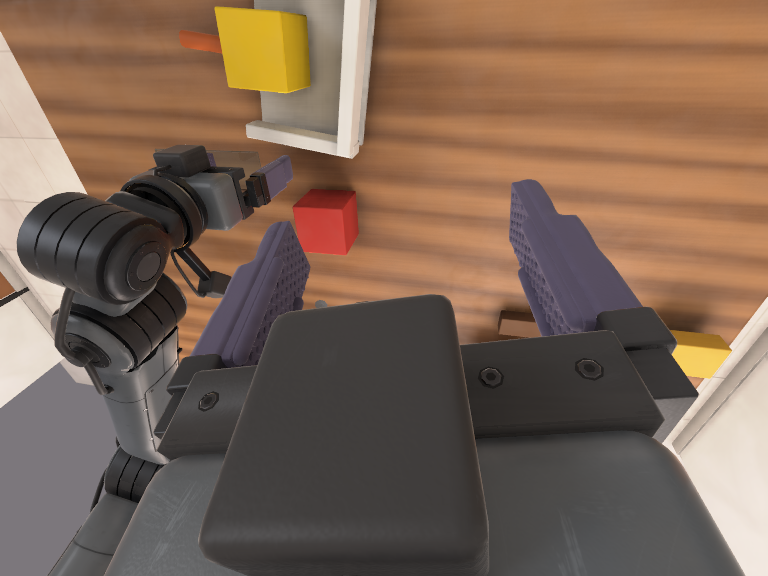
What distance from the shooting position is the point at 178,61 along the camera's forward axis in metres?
0.42

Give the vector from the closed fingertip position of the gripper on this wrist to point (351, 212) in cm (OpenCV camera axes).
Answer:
(-5.0, -7.3, 30.1)

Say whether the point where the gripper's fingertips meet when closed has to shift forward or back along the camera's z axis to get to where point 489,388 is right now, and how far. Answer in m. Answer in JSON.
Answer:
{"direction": "back", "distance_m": 0.090}

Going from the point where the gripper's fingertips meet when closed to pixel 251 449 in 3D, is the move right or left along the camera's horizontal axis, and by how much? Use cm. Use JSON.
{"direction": "left", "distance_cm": 2.4}

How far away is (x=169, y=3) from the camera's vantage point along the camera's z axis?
386 millimetres

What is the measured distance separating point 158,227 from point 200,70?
0.873 feet

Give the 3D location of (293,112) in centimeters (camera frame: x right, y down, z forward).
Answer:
(-11.0, -21.2, 41.9)

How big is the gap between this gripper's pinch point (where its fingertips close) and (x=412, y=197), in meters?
0.32

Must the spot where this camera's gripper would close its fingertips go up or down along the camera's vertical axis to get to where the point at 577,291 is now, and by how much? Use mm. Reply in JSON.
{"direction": "down", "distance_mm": 27}

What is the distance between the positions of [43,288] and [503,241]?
2.73m

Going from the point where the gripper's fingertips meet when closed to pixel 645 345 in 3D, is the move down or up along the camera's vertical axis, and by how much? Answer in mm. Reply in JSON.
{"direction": "down", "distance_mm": 39}

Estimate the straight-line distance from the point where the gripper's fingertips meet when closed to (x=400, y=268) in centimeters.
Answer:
37.0

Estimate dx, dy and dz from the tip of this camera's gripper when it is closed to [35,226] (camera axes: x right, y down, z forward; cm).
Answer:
(-23.7, -1.4, 7.1)

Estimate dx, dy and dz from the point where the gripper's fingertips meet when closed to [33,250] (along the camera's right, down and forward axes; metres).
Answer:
(-0.239, 0.002, 0.073)

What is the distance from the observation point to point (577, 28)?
0.33 metres

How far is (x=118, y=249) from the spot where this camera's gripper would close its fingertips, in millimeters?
204

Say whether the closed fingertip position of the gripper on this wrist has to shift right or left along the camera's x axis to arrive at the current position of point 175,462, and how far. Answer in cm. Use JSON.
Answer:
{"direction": "left", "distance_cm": 4.8}

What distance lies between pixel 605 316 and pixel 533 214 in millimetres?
50

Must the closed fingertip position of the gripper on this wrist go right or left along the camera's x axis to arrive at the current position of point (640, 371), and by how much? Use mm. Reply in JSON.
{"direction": "right", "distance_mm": 46}

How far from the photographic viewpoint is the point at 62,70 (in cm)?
45.5
